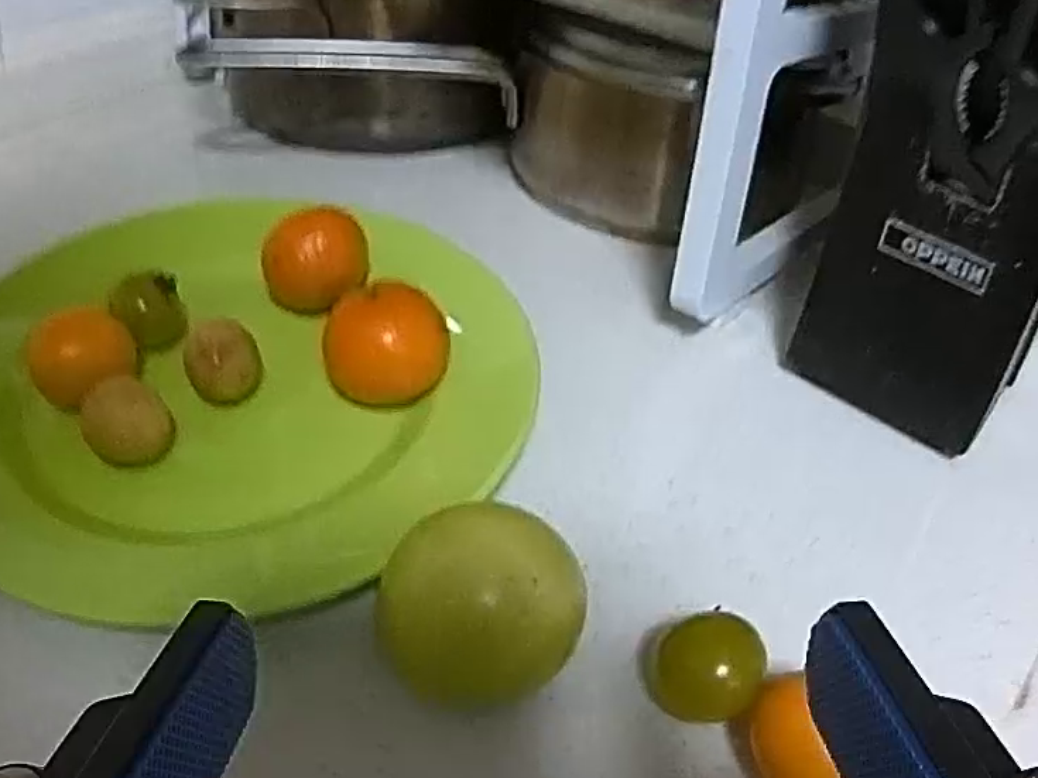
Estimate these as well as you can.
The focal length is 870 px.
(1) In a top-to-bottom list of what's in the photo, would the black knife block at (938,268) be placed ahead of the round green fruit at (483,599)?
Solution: Yes
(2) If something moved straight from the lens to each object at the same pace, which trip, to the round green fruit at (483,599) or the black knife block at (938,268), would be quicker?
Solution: The round green fruit
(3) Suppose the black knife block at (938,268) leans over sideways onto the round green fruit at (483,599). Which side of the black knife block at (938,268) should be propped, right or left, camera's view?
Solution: Left
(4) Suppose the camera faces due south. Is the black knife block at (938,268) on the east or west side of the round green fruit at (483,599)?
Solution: West
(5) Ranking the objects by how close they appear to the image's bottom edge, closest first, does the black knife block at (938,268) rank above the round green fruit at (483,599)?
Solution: No
